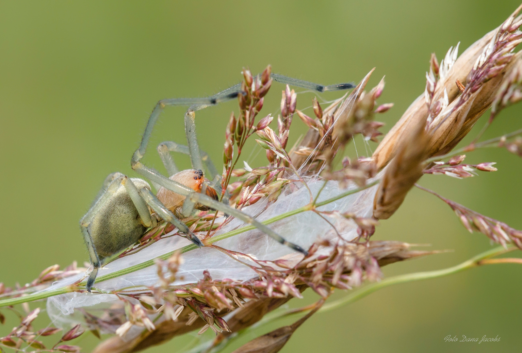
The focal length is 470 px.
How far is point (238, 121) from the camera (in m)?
0.033
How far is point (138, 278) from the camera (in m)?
0.041
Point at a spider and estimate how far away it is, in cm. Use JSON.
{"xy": [173, 190], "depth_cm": 4.3}
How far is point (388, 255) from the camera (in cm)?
3.4
